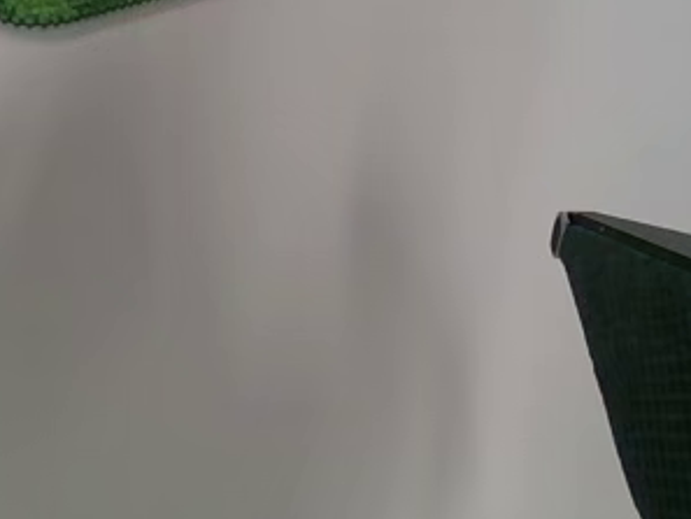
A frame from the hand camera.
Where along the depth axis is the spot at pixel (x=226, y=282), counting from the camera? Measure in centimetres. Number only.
15.7
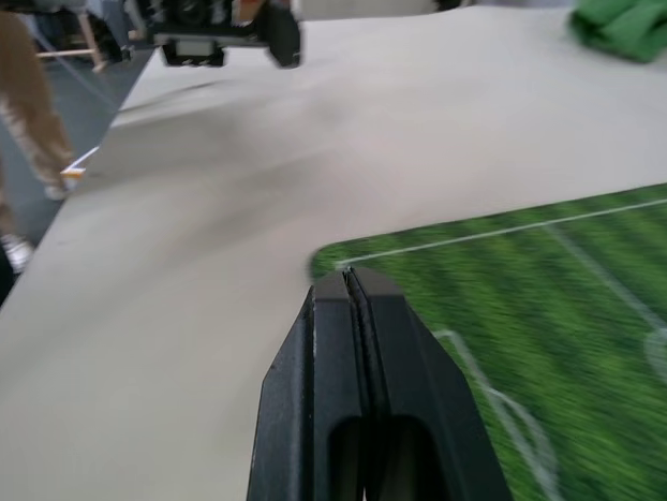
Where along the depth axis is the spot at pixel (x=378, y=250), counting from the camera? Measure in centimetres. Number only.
19.8
